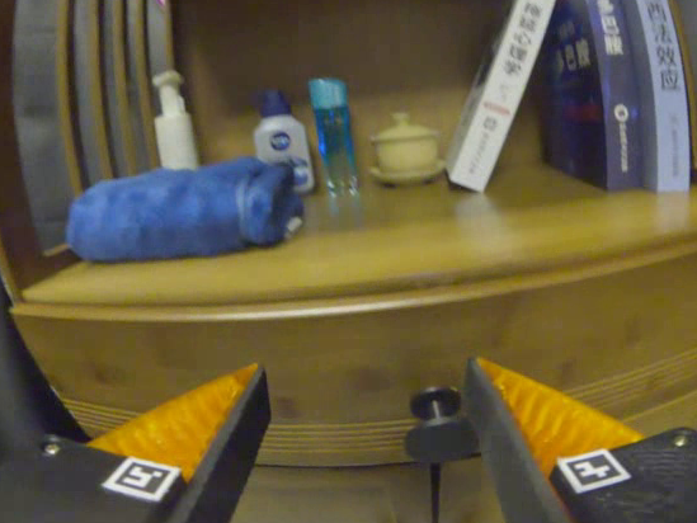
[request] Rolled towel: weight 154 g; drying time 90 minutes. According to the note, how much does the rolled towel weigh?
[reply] 154 g
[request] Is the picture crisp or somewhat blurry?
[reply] Somewhat blurry
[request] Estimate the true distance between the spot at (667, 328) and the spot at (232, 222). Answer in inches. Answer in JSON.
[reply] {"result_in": 11.3}
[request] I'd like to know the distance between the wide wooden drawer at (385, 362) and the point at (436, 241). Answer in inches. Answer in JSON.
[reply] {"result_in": 3.4}
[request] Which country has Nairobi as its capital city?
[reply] Kenya
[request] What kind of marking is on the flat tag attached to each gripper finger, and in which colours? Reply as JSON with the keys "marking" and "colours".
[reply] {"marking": "square block-pattern marker", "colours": ["black", "white"]}
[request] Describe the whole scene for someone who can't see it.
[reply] A wooden shelf holds a rolled blue towel, several bottles, a small lidded cup on a saucer, and some books standing at the right. Below the shelf is a curved wooden front with a dark round knob. Two black gripper fingers with orange inner pads reach in from the bottom of the view.
